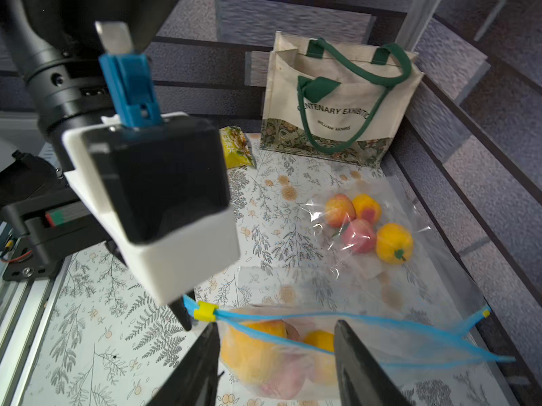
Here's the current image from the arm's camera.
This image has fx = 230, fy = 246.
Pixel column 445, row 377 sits 37.3 centimeters from the camera.
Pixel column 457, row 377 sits 37.5 centimeters from the camera.
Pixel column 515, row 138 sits 38.5 centimeters from the camera.
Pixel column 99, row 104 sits 12.6 centimeters from the camera.
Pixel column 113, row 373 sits 31.9 centimeters from the camera.
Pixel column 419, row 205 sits 57.4 centimeters from the camera.
